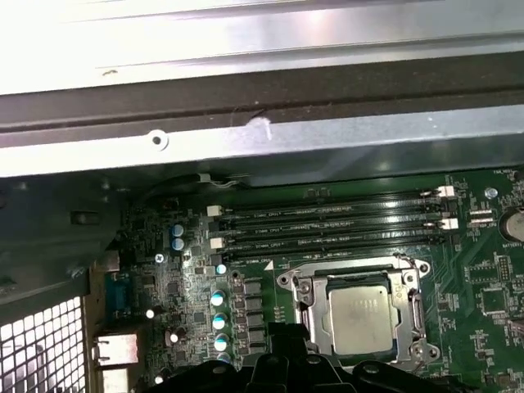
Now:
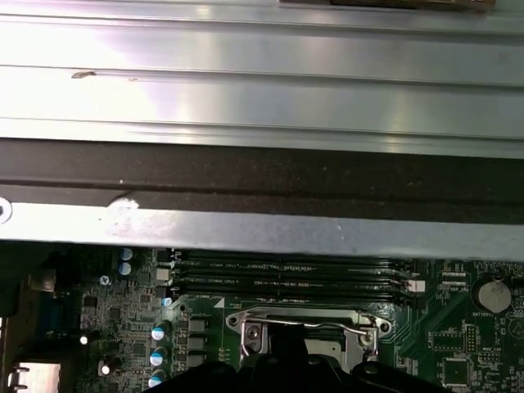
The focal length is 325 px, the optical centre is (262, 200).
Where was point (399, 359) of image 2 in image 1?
[440, 296]
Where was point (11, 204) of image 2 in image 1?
[167, 134]
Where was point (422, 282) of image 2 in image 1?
[455, 220]
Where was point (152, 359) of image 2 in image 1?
[215, 323]
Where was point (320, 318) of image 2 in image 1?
[364, 267]
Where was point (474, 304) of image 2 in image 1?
[503, 237]
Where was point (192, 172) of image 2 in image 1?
[311, 88]
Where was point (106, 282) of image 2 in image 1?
[160, 259]
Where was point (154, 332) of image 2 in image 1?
[213, 298]
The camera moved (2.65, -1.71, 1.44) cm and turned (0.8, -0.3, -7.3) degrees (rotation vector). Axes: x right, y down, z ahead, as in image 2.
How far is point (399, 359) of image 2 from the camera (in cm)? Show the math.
Match in image 1: (440, 296)
Lens distortion: small
Corrected for the turn = (440, 296) rotated by (-0.8, 0.3, 7.3) degrees = (429, 323)
Disparity in y = 323 - 359 = -36 px
Pixels from centre = 323 - 200 = 123 px
Depth = (focal length · move down - pixels from centre · move ahead) / disparity = (325 · (-1.71) - 123 · 1.44) / (-36) = (-555.75 - 177.12) / (-36) = -732.87 / (-36) = 20.4 cm
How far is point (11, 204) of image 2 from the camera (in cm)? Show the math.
Match in image 1: (167, 134)
Lens distortion: small
Corrected for the turn = (167, 134) rotated by (-0.8, 0.3, 7.3) degrees = (178, 127)
Disparity in x = 178 - 11 = 167 px
Pixels from centre = 178 - 262 = -84 px
Depth = (focal length · move right - pixels from centre · move ahead) / disparity = (325 · 2.65 - (-84) · 1.44) / 167 = (861.25 - (-120.96)) / 167 = 982.21 / 167 = 5.9 cm
